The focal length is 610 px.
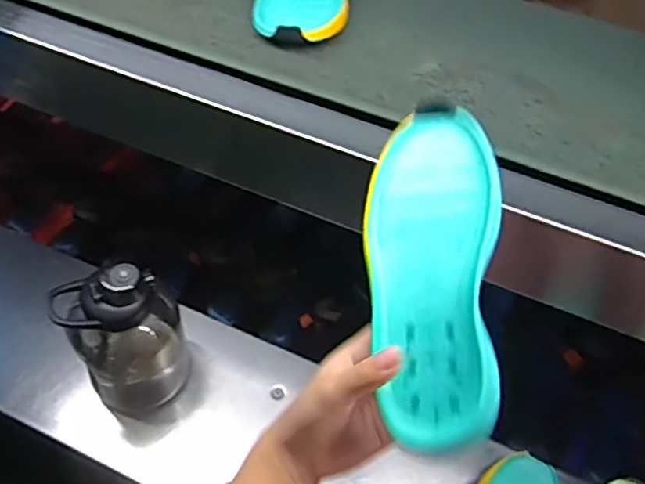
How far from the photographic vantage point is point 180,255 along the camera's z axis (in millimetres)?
905

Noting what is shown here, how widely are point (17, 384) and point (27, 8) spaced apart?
48.5 centimetres

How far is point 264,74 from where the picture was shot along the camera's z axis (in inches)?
22.05

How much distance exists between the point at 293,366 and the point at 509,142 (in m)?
0.456

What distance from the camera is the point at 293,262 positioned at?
90.1cm

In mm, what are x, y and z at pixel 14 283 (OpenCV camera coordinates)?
(-457, 62, 883)

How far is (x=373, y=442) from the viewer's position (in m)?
0.411

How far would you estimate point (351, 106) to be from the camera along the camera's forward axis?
0.543 m

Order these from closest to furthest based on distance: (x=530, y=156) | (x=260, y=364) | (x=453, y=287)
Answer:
(x=453, y=287)
(x=530, y=156)
(x=260, y=364)

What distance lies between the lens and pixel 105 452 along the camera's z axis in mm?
759

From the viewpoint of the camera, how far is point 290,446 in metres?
0.392

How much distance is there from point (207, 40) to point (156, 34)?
5.0 centimetres

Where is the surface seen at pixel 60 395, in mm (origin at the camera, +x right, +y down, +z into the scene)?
(-351, 205, 800)

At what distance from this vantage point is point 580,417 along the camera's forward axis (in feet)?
2.845

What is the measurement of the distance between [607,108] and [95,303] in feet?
1.792

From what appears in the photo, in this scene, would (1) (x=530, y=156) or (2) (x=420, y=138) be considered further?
(1) (x=530, y=156)

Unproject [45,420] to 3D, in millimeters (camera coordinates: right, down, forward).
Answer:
(-360, 233, 776)

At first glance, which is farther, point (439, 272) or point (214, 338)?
point (214, 338)

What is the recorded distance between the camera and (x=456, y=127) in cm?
40.9

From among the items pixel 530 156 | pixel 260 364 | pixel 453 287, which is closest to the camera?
pixel 453 287

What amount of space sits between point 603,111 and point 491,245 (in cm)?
26.3

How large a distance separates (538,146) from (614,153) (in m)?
0.064

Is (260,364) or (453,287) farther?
(260,364)
